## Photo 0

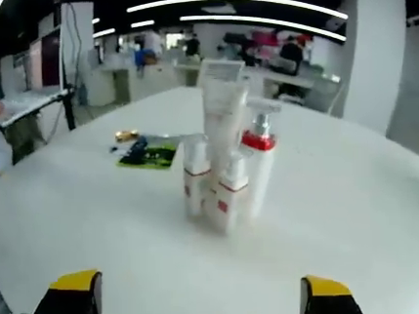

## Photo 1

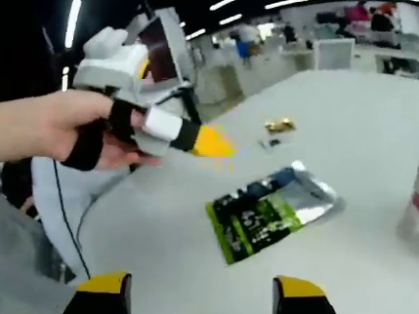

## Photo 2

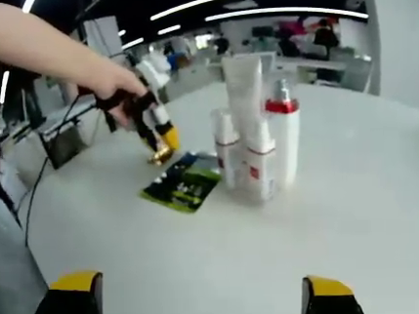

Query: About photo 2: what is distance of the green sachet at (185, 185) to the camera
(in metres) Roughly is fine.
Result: It's roughly 0.3 m from the lens.
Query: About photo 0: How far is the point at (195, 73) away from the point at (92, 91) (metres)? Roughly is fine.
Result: They're about 1.9 m apart.
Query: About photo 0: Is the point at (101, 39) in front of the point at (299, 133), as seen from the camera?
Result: no
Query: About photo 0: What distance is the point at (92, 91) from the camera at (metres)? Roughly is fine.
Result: Close to 3.2 m.
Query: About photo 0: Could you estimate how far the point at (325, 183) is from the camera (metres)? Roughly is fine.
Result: Looks like 0.4 m.
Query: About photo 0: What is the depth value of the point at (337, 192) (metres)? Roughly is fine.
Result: About 0.4 m.
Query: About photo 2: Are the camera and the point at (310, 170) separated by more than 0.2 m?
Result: yes
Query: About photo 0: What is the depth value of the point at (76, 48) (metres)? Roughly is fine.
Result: Approximately 3.2 m.
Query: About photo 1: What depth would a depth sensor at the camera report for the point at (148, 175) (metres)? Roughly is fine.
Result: Approximately 0.5 m.
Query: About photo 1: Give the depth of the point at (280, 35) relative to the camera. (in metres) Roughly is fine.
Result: It's roughly 3.2 m from the lens.
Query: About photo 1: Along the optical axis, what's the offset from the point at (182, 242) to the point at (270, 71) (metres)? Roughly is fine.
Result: by 2.2 m
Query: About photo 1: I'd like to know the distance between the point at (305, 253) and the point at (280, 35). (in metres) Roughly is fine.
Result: 4.1 m
